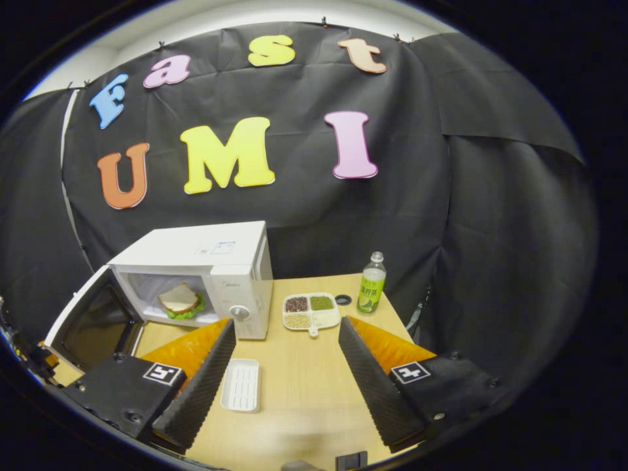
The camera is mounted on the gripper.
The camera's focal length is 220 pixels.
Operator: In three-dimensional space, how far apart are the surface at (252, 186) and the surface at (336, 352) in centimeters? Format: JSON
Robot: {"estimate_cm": 67.8}
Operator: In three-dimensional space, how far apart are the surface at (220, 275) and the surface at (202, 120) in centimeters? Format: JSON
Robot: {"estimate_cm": 69.4}
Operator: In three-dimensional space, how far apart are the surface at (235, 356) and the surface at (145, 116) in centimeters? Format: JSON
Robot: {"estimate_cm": 104.2}
